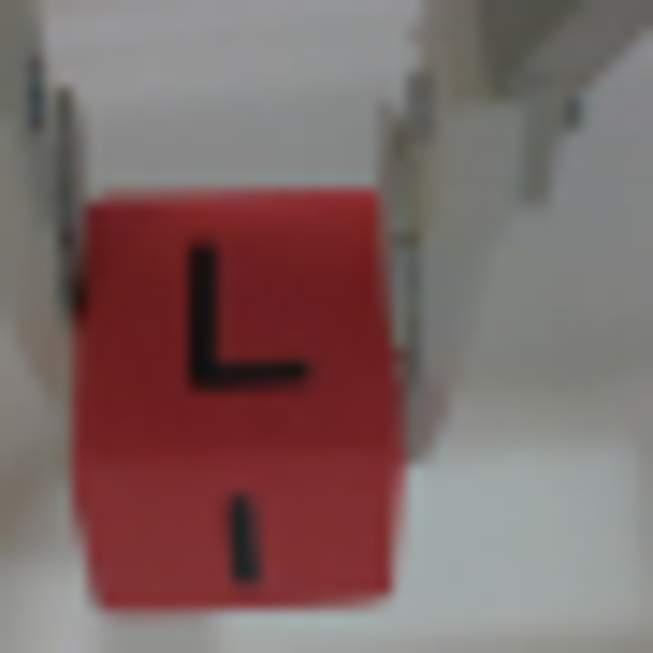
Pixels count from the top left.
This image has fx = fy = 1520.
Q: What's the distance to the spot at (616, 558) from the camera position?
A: It's about 248 mm away.
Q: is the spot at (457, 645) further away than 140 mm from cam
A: yep
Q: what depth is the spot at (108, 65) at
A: About 257 mm from the camera.
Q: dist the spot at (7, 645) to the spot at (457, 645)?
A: About 73 mm.
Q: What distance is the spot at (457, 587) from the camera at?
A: Approximately 247 mm.
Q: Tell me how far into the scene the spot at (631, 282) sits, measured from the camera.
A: The depth is 257 mm.
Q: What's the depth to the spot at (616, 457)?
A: The camera is 255 mm from the spot at (616, 457).
